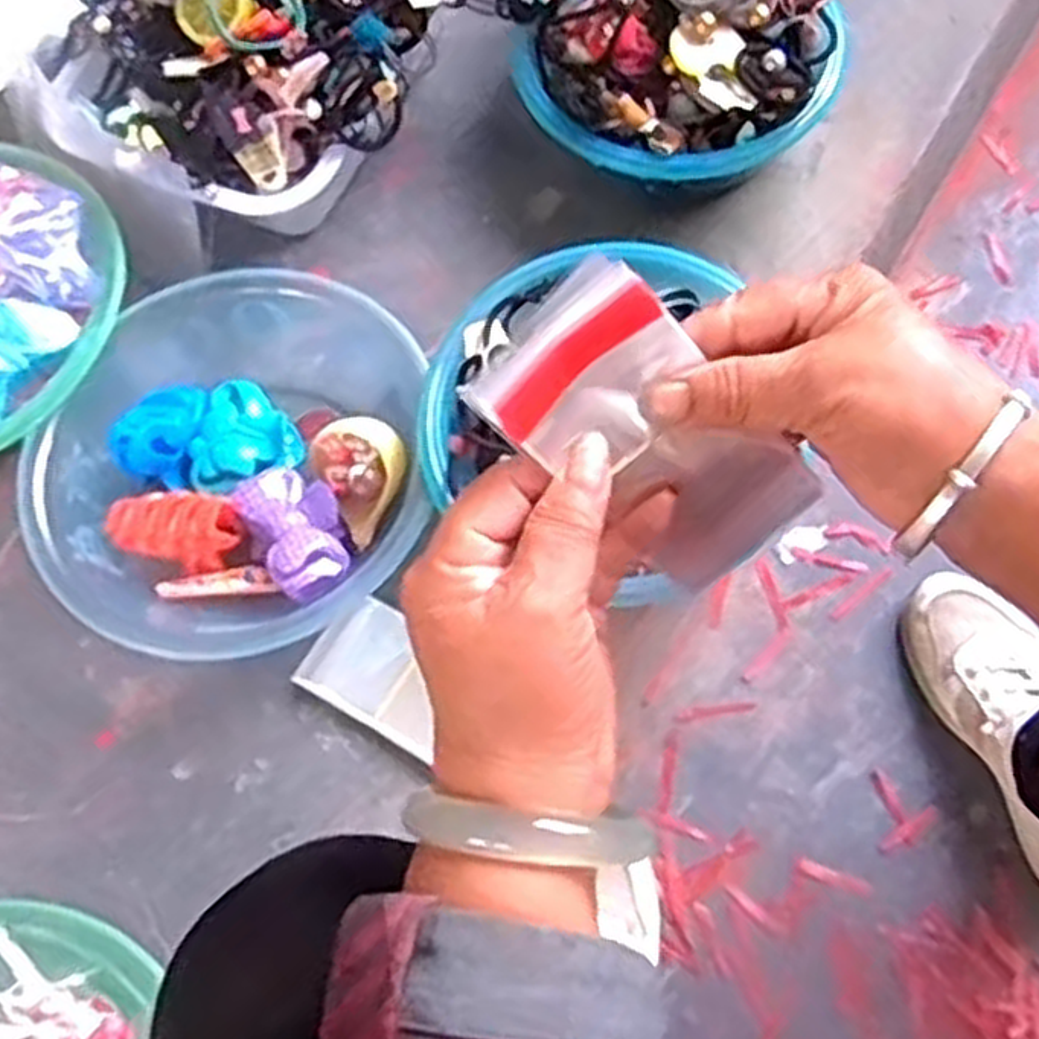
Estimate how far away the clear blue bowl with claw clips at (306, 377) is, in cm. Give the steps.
Opposite edges: (14, 490), (423, 487)
Actual span ≈ 25.0 cm
Apparent span = sqrt((423 - 14)^2 + (490 - 487)^2) = 409 px
Focal length ≈ 1110 px
Depth = focal length * actual span / apparent span = 1110 * 25.0 / 409 = 67.8 cm
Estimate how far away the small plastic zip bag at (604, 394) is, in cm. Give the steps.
Opposite edges: (527, 315), (762, 549)
Actual span ≈ 10.7 cm
Apparent span = sqrt((762 - 527)^2 + (549 - 315)^2) = 332 px
Depth = focal length * actual span / apparent span = 1110 * 10.7 / 332 = 35.8 cm
